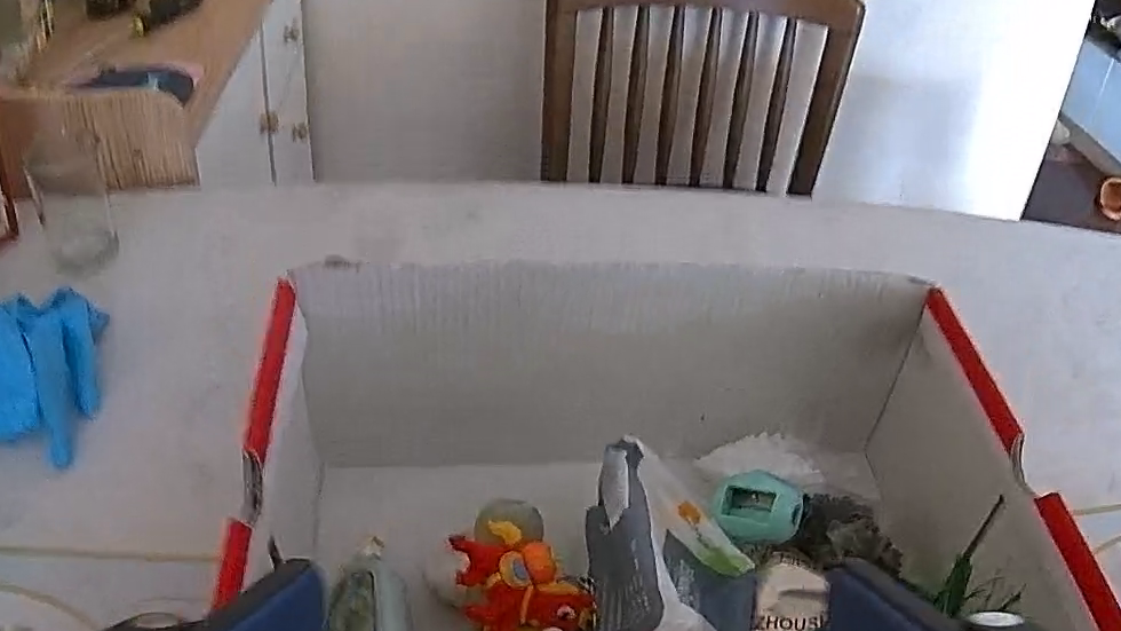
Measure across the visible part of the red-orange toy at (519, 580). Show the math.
Actual span ≈ 3.7 cm
Edge pixels: (469, 619), (553, 555)
Span in the image = √((553 - 469)² + (619 - 555)²) = 106 px
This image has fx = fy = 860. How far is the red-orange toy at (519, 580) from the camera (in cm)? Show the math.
Depth = focal length · actual span / span in the image = 860 · 3.7 / 106 = 30.0 cm
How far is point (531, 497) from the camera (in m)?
0.390
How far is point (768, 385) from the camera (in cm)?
38.8
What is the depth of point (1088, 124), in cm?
266.5
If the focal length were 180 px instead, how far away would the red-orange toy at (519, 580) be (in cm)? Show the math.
Depth = focal length · actual span / span in the image = 180 · 3.7 / 106 = 6.3 cm
